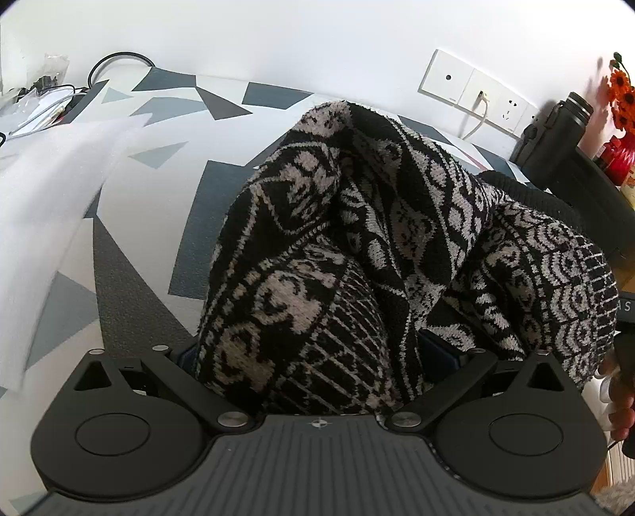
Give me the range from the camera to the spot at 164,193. 208 millimeters
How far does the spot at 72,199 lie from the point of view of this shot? 180 millimeters
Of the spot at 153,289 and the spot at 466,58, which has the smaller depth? The spot at 153,289
